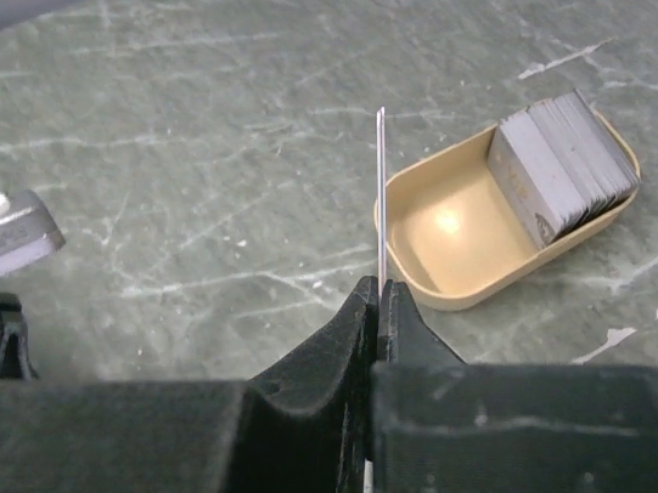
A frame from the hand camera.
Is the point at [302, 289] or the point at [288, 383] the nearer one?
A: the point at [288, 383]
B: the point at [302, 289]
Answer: A: the point at [288, 383]
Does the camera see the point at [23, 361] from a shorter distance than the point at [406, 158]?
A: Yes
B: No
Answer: A: Yes
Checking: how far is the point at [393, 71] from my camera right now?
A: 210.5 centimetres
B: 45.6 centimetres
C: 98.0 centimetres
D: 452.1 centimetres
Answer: B: 45.6 centimetres
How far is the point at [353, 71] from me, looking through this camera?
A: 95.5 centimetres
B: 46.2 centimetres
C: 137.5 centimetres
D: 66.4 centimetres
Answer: B: 46.2 centimetres
